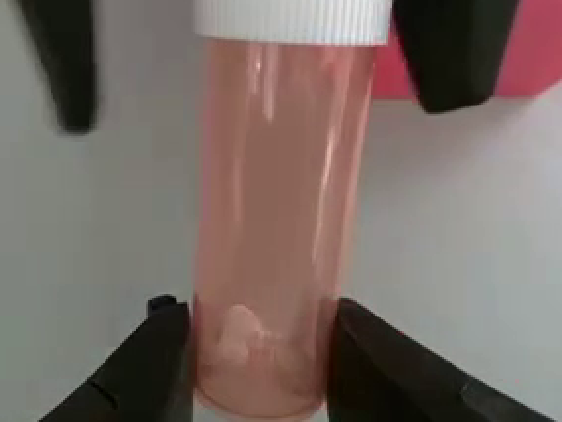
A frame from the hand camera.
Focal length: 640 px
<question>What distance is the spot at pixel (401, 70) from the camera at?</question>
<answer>256 mm</answer>
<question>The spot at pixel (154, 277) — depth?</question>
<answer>204 mm</answer>
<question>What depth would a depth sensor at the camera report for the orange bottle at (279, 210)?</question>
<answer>86 mm</answer>
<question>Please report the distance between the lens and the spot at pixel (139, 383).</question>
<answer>74 mm</answer>
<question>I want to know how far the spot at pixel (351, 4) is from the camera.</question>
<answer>78 mm</answer>
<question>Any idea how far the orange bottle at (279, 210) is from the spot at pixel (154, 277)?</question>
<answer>126 mm</answer>
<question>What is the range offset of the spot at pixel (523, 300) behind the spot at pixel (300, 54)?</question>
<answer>168 mm</answer>
